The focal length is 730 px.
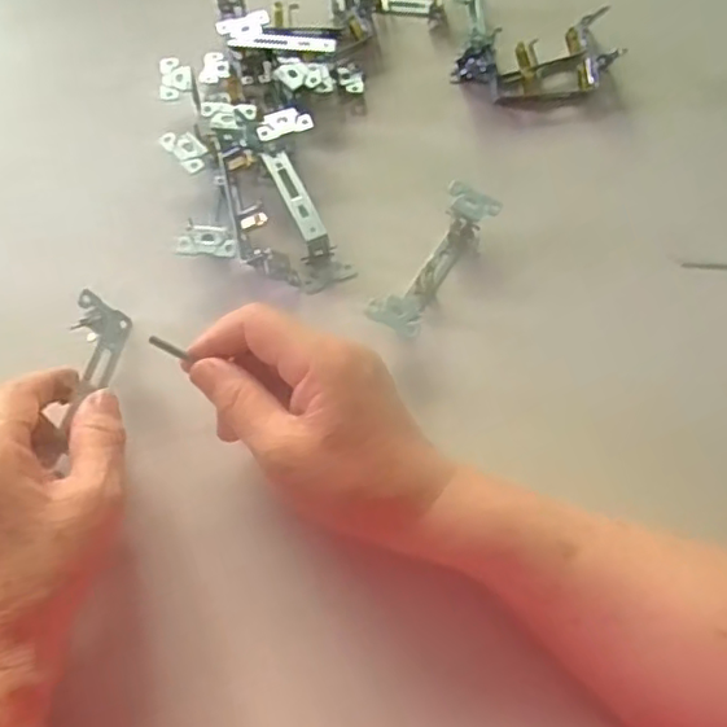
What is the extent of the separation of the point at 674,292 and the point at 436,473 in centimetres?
21.5

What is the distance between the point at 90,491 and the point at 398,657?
0.534ft

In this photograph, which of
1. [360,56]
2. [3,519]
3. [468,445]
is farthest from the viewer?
[360,56]

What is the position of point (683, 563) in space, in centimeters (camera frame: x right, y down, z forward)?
(14.3, 8.9, 32.2)

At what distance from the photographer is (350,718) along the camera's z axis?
13.45 inches

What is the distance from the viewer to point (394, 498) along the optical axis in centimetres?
32.0

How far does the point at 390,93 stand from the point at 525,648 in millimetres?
350

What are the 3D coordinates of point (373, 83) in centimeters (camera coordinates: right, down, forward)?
(0.7, -18.9, 49.0)

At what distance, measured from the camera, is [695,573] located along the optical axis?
0.319 metres

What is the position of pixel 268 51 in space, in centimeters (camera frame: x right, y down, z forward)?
(-6.1, -20.1, 46.8)

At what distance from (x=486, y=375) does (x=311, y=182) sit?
6.46 inches

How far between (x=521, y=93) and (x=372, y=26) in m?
0.114

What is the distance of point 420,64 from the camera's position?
495 millimetres

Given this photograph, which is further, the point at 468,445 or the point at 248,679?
the point at 468,445

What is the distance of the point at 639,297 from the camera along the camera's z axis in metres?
0.441

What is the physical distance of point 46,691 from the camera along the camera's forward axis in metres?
0.298

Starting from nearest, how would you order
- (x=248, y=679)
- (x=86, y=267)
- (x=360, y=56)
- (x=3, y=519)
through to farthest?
1. (x=3, y=519)
2. (x=248, y=679)
3. (x=86, y=267)
4. (x=360, y=56)

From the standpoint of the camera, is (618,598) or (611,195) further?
(611,195)

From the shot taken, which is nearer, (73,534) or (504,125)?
(73,534)

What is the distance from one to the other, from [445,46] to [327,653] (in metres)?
0.398

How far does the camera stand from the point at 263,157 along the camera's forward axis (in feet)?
1.429

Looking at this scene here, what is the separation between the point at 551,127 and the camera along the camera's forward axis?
48.0 cm

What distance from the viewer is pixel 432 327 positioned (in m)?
0.422
